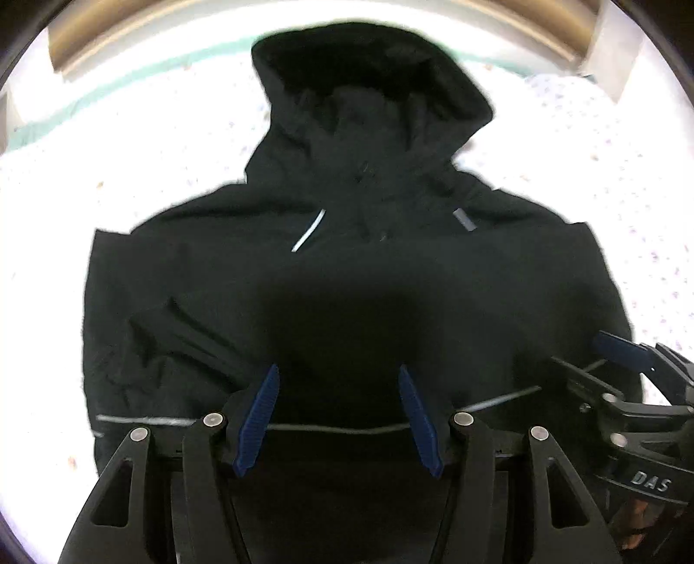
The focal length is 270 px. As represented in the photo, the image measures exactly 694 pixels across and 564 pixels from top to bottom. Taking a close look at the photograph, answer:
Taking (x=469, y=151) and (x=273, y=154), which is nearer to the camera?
(x=273, y=154)

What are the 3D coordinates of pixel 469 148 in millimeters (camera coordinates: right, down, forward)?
(175, -204, 309)

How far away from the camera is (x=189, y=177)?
25.1 cm

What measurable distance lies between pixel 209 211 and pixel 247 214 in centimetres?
3.3

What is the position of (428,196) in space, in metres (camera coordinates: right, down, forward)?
(0.081, -0.095, 0.239)

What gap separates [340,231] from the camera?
21.1 centimetres

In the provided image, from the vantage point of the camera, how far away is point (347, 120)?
270mm

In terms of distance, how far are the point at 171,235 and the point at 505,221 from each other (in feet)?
0.984

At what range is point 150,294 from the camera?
0.534ft

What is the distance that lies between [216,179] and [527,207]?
337mm

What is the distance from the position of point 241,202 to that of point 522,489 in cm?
23.5

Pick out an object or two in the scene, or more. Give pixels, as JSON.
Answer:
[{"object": "wooden headboard", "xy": [108, 39]}]

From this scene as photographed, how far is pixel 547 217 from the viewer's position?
225 mm

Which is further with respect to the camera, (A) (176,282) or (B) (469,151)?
(B) (469,151)

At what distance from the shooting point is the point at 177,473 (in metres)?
0.060

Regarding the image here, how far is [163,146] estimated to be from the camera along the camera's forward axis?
259 mm

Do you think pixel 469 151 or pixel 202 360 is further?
pixel 469 151

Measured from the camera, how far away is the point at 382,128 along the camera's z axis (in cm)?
27.5
